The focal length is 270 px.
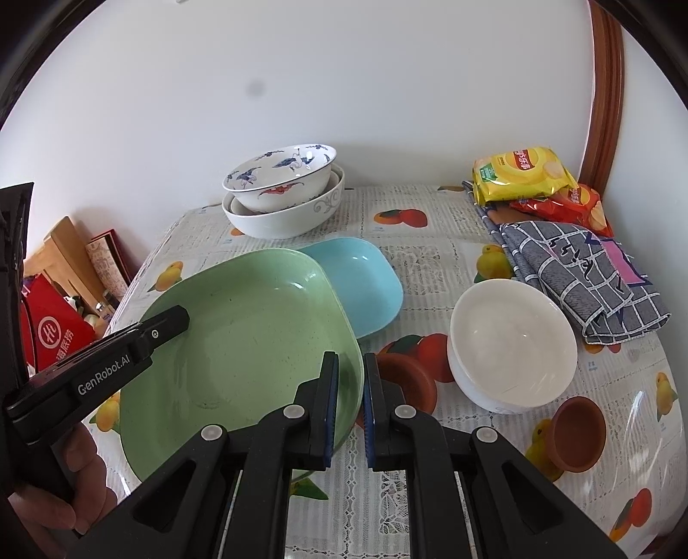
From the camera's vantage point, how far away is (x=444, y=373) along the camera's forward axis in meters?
0.23

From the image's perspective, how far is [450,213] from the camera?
401mm

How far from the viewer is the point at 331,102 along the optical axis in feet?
1.24

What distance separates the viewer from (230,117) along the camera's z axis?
0.38 meters

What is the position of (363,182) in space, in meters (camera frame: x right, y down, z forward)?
(0.028, -0.218, 0.488)

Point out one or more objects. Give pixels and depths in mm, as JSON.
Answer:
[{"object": "plain white ceramic bowl", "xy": [514, 340], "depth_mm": 224}, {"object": "pale green speckled square plate", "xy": [241, 344], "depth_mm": 151}, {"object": "glossy fruit-print plastic tablecloth", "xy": [434, 258], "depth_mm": 328}]

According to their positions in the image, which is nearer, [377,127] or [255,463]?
[255,463]

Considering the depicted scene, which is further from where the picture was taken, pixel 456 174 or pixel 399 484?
pixel 456 174

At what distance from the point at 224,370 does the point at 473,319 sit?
0.20 m

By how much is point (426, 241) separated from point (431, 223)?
5.6 cm

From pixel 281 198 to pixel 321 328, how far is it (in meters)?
0.25

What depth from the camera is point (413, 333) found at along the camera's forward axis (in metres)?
0.26

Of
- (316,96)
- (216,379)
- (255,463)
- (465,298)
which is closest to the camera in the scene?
(255,463)

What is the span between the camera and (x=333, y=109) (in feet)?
1.27

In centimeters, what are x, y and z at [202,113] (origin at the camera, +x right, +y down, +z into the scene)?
(-28.6, -35.2, 36.8)

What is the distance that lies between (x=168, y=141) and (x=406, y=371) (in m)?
0.61

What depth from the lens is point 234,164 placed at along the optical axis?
455 millimetres

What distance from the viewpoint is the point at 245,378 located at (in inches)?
5.47
